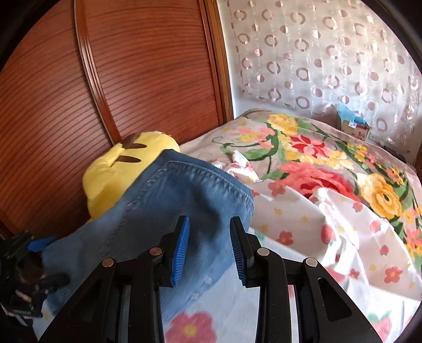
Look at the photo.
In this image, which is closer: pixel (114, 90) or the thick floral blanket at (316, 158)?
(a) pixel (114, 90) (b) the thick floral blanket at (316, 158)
a
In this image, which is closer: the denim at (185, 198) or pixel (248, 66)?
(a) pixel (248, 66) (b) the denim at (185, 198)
b
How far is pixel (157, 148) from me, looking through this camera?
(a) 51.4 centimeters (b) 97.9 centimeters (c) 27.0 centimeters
a
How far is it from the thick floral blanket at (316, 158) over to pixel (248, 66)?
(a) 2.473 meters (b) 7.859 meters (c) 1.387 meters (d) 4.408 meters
c
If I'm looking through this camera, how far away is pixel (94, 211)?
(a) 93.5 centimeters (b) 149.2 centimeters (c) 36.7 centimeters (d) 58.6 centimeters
c
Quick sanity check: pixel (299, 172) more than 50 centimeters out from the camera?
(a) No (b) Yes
b
